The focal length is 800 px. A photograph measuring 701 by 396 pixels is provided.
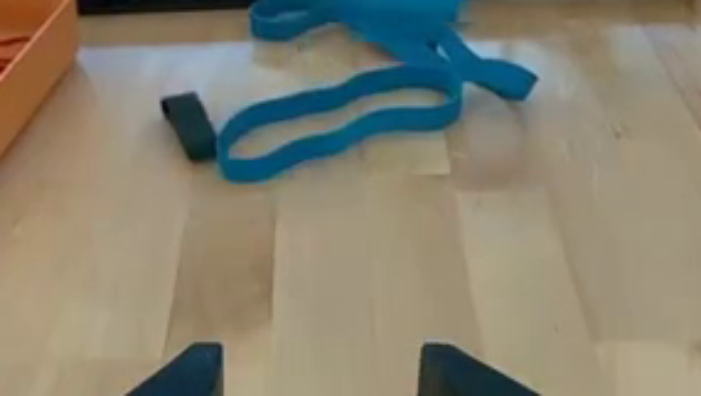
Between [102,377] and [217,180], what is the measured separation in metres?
0.134

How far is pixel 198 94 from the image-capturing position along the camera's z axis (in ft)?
1.527

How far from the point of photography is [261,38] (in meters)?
0.532

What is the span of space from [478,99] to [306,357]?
8.27 inches

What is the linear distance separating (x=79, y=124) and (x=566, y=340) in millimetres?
298

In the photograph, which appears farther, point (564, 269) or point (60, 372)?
point (564, 269)

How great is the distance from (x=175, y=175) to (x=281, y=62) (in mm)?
120

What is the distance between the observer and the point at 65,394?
1.061 ft

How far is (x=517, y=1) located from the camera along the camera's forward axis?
564 millimetres

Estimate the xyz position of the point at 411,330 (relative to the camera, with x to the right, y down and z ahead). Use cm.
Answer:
(2.6, 5.8, 35.3)

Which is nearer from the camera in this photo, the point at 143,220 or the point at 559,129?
the point at 143,220

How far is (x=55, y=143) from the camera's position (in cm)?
45.1

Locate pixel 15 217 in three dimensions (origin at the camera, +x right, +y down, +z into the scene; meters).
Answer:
(-0.178, 0.010, 0.405)

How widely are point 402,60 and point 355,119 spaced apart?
0.063 m

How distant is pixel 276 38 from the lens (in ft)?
1.742

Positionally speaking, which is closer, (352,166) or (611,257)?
(611,257)

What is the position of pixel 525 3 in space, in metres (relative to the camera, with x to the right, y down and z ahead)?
(0.115, -0.130, 0.561)

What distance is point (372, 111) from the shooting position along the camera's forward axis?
45.9cm

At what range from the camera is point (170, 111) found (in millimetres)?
456

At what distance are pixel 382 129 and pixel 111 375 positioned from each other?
208 millimetres

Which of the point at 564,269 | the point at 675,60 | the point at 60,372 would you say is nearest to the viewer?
the point at 60,372

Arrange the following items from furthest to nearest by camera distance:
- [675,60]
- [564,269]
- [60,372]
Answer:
[675,60] → [564,269] → [60,372]

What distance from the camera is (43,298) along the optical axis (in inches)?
14.31
